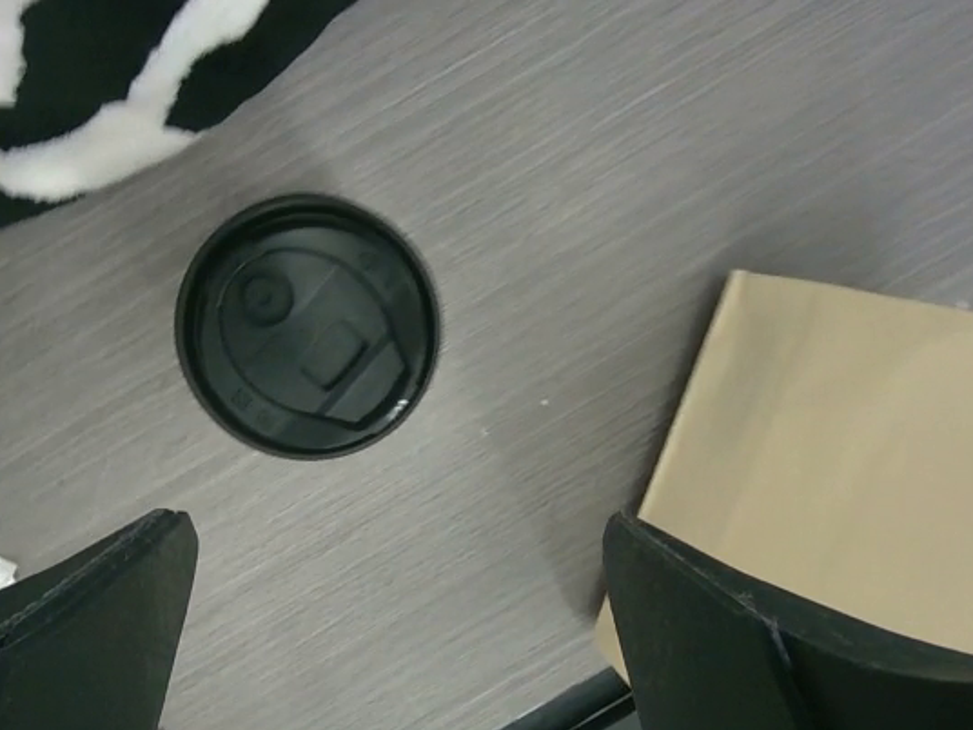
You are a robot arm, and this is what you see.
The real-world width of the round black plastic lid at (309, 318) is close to 0.084 m.
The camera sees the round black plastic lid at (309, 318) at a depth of 0.225 m.
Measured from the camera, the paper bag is 0.289 m away.
